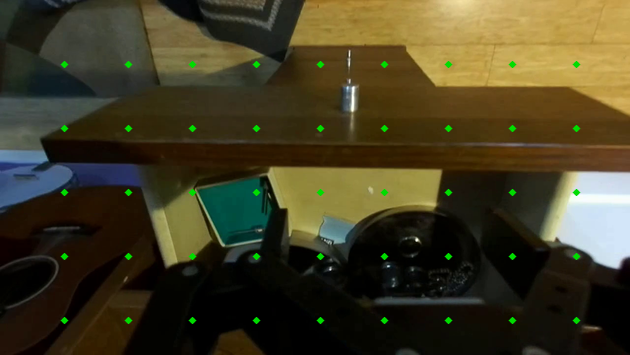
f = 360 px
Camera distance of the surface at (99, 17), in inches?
About 47.2 inches.
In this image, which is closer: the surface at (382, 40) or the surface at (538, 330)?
The surface at (538, 330).
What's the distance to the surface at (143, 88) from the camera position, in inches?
About 51.4 inches.
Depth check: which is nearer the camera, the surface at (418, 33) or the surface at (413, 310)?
The surface at (413, 310).
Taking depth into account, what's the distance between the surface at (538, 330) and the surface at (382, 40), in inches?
About 47.3 inches.
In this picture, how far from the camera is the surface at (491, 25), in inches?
About 44.1 inches.
